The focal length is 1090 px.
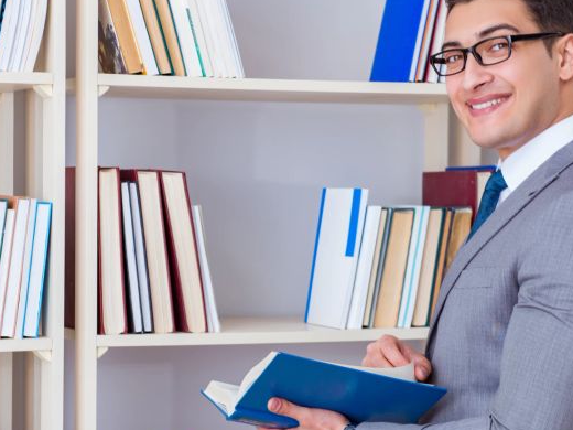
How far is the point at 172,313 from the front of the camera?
6.84 feet

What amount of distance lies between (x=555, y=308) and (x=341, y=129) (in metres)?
1.36

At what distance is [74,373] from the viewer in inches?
93.7

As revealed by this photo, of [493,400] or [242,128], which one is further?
[242,128]

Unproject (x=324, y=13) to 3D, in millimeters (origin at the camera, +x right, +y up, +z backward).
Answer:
(90, 477, -2603)

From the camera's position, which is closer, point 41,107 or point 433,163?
point 41,107

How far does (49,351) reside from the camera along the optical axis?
201 cm

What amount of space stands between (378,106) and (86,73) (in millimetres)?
875

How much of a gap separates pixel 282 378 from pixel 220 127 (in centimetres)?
119

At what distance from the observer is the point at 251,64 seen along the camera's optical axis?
101 inches

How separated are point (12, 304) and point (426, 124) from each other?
112cm

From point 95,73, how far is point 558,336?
106 cm

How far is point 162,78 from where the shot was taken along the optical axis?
2.04 meters

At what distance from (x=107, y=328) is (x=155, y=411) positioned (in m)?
0.53

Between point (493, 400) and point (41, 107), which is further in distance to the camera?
point (41, 107)

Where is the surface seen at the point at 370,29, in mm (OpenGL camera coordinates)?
(202, 446, -2639)

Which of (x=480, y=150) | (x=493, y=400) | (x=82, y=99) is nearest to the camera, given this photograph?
(x=493, y=400)

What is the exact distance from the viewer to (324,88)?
7.08ft

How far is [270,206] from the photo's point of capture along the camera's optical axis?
2572 mm

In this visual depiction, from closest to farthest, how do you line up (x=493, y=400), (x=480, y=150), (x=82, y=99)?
1. (x=493, y=400)
2. (x=82, y=99)
3. (x=480, y=150)

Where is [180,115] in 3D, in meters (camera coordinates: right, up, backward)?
(-0.24, 0.23, -2.50)

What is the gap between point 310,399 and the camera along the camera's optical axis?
4.88 feet

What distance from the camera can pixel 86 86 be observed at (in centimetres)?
201
